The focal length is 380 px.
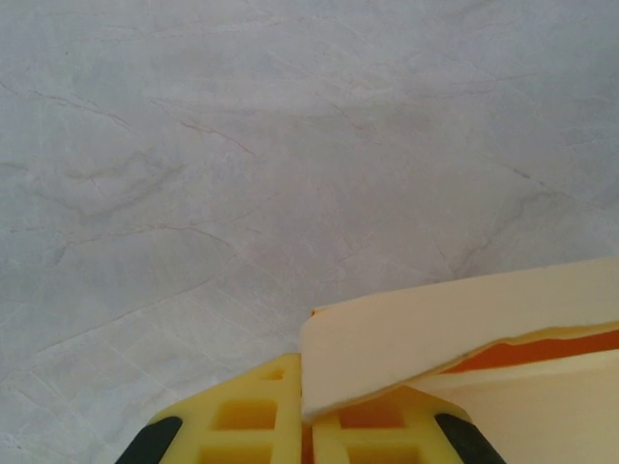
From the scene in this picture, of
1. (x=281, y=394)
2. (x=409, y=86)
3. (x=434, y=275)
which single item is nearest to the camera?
(x=281, y=394)

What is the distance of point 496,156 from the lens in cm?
20.6

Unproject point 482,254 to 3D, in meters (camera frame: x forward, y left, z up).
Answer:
(0.195, -0.092, -0.011)

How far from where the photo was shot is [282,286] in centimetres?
20.0

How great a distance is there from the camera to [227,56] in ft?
0.767

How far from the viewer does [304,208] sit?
208mm

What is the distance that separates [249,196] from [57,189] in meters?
0.116

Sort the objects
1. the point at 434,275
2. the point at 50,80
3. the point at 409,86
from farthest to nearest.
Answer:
the point at 50,80 → the point at 409,86 → the point at 434,275

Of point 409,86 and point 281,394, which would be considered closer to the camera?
point 281,394

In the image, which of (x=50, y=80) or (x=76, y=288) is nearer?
(x=76, y=288)

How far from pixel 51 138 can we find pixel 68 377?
142mm

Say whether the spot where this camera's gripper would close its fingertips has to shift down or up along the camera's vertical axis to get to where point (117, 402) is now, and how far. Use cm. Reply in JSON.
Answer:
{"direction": "down", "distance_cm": 5.2}

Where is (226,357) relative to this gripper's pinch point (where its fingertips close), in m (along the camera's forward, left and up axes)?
(0.101, 0.040, -0.028)

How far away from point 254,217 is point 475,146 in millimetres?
127

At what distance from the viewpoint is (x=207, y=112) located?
8.90 inches

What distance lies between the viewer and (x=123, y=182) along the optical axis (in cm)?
22.1

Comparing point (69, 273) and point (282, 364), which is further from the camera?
point (69, 273)

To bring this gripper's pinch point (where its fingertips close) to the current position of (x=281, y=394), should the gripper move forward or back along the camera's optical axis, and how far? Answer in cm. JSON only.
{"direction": "back", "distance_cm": 2.2}

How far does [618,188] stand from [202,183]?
223 mm

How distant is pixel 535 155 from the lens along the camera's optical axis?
204mm

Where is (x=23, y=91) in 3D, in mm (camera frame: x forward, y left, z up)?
(241, 180, 91)

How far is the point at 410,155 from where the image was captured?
0.210m

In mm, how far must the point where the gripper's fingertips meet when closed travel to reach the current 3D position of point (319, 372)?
16

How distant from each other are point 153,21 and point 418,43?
169 mm

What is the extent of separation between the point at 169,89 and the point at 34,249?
0.403 ft

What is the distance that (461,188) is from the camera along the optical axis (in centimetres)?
20.3

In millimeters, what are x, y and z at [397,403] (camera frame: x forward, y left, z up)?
(68, -17, -31)
